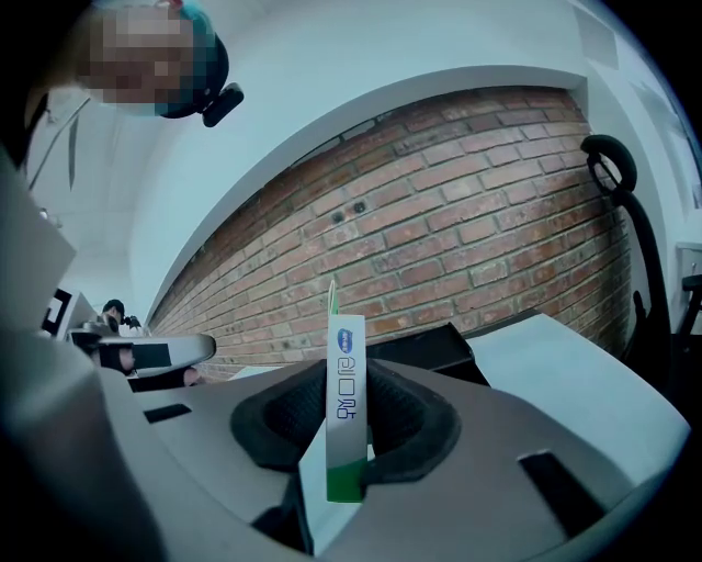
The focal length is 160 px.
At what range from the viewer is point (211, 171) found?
44.5cm

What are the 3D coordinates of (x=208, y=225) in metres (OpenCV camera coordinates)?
(-0.581, -0.217, 0.542)

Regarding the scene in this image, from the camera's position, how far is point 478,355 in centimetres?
30.1

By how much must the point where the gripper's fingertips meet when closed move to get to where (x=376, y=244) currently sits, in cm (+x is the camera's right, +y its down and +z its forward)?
(8.1, -14.7, 33.9)

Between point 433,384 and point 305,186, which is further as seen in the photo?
point 305,186

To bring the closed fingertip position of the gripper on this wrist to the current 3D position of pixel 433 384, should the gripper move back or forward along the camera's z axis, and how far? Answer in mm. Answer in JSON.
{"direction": "back", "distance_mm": 42}

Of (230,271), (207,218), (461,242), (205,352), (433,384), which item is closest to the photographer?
(433,384)

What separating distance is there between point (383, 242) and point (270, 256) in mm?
406

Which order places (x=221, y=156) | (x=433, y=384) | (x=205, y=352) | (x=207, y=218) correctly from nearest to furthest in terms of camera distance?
1. (x=433, y=384)
2. (x=205, y=352)
3. (x=221, y=156)
4. (x=207, y=218)

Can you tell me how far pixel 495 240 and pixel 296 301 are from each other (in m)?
0.630

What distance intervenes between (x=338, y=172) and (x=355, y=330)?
1.619 ft

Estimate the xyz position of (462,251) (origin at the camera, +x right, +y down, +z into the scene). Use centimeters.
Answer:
(29.1, -6.8, 37.6)

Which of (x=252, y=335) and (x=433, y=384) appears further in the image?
(x=252, y=335)

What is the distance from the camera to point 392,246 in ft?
1.424

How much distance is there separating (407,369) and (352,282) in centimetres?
40.1

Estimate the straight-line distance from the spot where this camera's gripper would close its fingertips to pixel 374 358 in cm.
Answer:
28.7

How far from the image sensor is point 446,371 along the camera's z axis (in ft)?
0.777

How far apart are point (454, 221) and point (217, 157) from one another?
0.815 metres

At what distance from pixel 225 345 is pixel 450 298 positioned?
1098 mm

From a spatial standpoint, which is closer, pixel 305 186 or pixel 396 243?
pixel 396 243

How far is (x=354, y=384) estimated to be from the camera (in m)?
0.093

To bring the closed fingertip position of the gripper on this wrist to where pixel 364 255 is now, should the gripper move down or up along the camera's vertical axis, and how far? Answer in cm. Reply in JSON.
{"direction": "up", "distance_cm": 11.8}

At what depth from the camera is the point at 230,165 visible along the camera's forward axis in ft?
1.341

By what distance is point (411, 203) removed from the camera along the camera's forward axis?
401 mm

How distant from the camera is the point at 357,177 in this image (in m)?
0.434

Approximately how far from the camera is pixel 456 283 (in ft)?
1.283

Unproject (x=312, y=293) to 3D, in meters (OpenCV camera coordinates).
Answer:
(-0.125, 0.051, 0.534)
